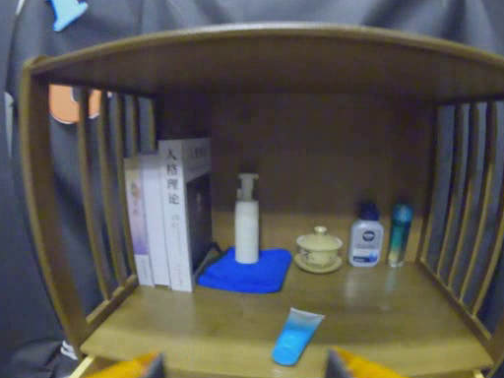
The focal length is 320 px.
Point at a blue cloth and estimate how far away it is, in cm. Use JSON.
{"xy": [258, 278], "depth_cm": 52.7}
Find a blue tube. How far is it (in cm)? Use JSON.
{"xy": [302, 322], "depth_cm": 39.6}
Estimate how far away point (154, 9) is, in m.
0.625
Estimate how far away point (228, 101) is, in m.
0.544
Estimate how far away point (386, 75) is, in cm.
31.4
